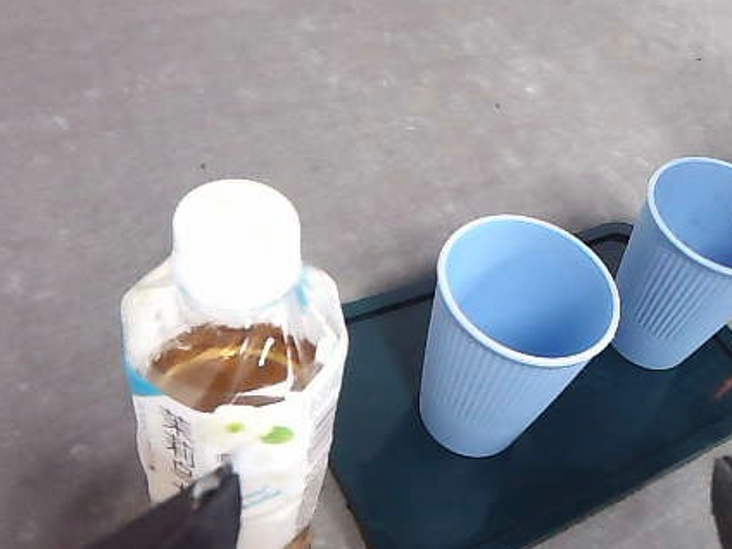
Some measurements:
### If only the white cap at pixel 237,227 can be moved, which way, right or left, should it go in the camera image to line up with the gripper? Format: JSON
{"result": "right"}

### Treating the image as a 2D array with row 0 at the bottom, is the white cap at pixel 237,227 in a higher-numbered row than the pale oolong bottle at pixel 233,325? Format: JSON
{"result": "yes"}

### Hand placement for shoving the pale oolong bottle at pixel 233,325 toward the gripper: left or right side of it, from the camera's view? Format: JSON
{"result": "left"}

